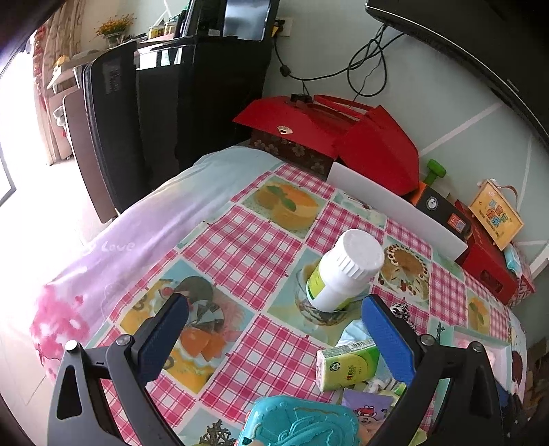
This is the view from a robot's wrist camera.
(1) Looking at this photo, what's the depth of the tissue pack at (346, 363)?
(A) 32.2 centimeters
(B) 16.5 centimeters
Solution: B
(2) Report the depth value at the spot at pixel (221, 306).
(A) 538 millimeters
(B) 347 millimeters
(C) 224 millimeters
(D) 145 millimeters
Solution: C
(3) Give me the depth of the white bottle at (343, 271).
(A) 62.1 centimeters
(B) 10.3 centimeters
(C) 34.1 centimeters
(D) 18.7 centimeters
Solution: D
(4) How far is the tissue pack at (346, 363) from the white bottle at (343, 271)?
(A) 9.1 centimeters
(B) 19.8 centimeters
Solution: A
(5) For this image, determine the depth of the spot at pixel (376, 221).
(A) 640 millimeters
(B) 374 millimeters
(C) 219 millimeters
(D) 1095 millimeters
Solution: B
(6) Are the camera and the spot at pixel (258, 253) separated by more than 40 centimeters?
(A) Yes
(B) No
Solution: B
